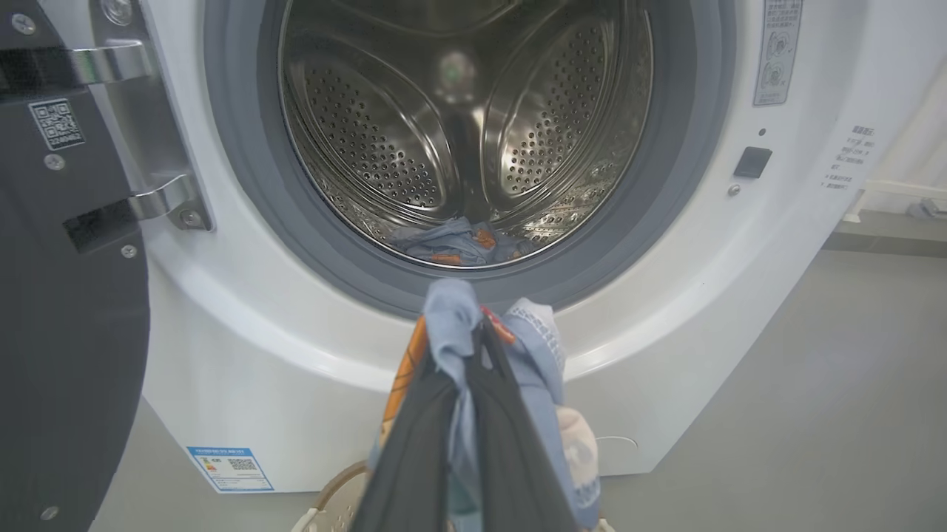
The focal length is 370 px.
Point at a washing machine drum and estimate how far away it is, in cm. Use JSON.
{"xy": [511, 115], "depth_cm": 54.5}
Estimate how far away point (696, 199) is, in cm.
27.8
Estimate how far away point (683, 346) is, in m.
0.350
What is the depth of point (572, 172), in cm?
60.5
